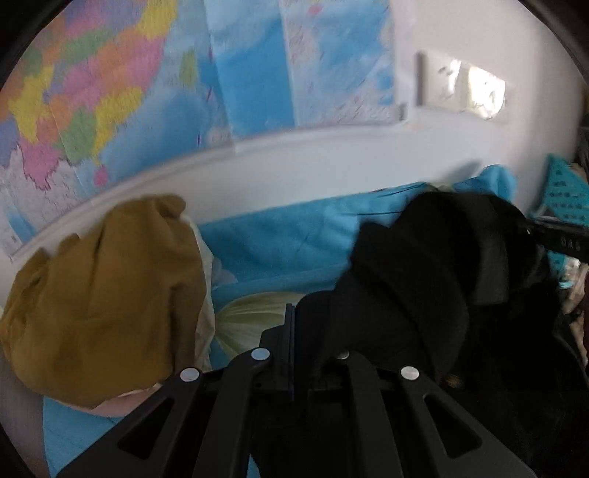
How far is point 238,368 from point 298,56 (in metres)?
0.269

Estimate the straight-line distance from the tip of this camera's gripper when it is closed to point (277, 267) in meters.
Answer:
0.189

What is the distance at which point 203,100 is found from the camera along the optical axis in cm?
19.1

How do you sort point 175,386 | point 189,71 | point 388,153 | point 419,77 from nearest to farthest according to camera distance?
point 175,386 < point 189,71 < point 419,77 < point 388,153

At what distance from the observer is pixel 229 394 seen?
0.187ft

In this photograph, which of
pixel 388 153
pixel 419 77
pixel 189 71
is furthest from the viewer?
pixel 388 153

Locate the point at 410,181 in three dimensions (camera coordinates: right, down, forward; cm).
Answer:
(18.2, -11.4, 31.9)

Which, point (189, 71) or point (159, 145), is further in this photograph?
point (159, 145)

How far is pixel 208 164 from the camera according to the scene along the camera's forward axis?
250mm

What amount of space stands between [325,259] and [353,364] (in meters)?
0.249

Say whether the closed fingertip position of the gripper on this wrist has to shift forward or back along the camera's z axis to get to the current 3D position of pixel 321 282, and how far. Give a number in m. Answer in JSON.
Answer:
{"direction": "forward", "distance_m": 0.126}

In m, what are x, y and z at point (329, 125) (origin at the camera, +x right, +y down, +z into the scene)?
(0.040, -0.152, 0.242)

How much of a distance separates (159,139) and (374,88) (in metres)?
0.263

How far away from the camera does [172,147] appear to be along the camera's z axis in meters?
0.222

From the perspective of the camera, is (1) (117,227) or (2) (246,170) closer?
(1) (117,227)

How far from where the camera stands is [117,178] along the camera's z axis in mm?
223

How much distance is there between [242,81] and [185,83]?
2.45 inches

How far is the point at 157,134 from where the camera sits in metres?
0.204

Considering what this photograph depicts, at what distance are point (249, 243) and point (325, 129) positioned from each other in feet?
0.587

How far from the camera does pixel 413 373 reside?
64mm

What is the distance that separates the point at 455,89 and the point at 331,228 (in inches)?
11.46

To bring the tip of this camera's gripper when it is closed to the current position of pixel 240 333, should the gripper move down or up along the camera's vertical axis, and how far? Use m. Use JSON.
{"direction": "down", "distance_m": 0.051}

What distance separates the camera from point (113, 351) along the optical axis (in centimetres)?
11.2

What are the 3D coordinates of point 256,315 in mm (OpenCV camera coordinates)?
(-43, 68, 236)

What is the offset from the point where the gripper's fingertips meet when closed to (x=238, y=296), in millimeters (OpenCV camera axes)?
(-66, 16, 121)

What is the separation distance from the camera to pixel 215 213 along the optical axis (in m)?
0.303

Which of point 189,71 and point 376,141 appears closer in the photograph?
point 189,71
